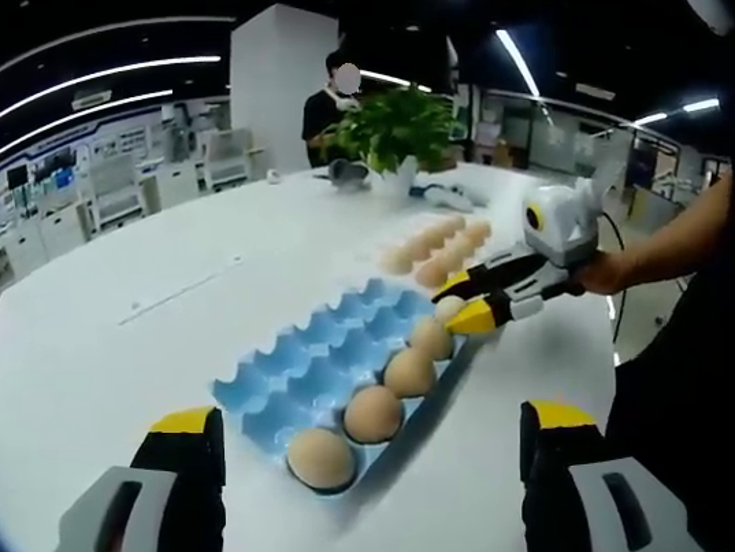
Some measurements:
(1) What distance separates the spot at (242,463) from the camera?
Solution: ~17.5 cm
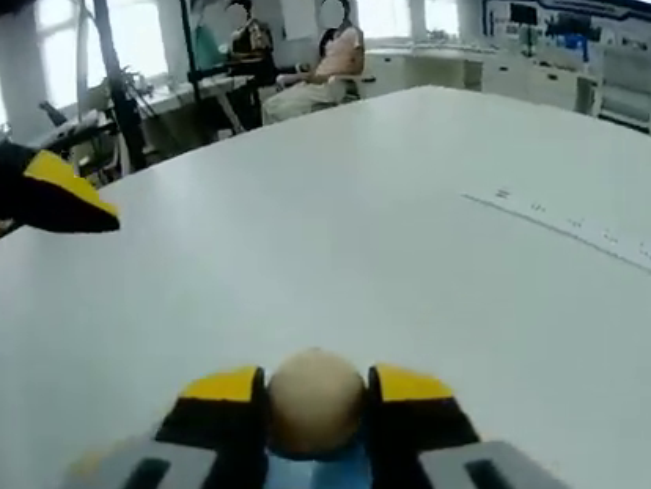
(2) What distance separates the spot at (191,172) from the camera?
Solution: ~46.3 cm
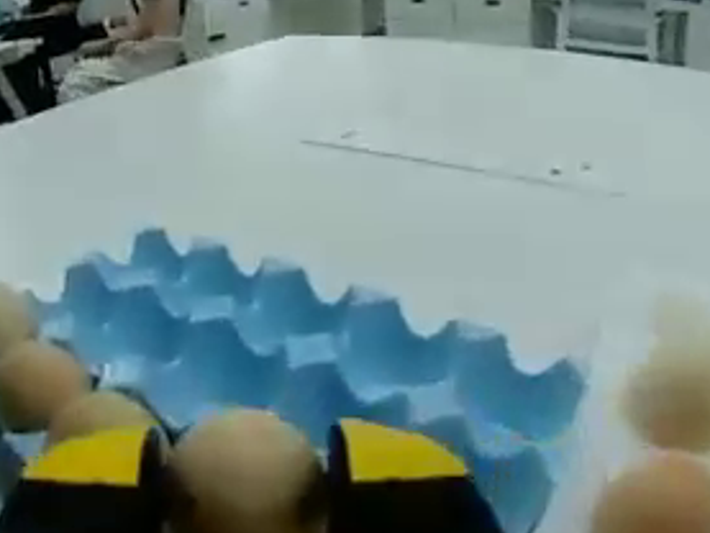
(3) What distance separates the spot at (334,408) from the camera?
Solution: ~18.3 cm
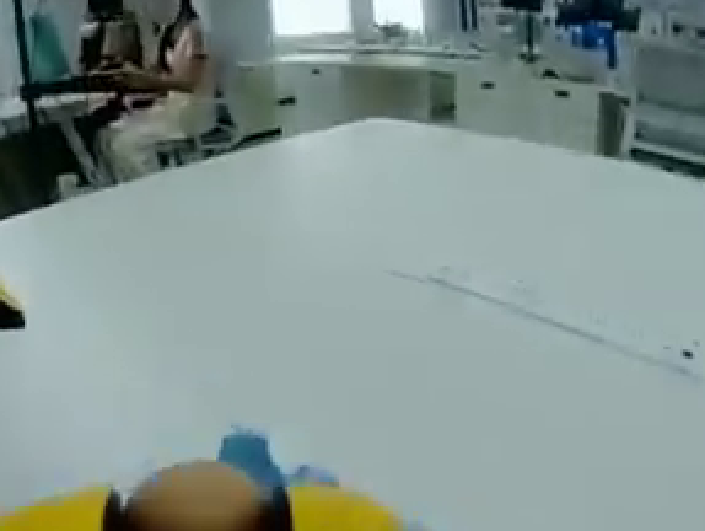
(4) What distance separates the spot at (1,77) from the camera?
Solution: ~334.0 cm
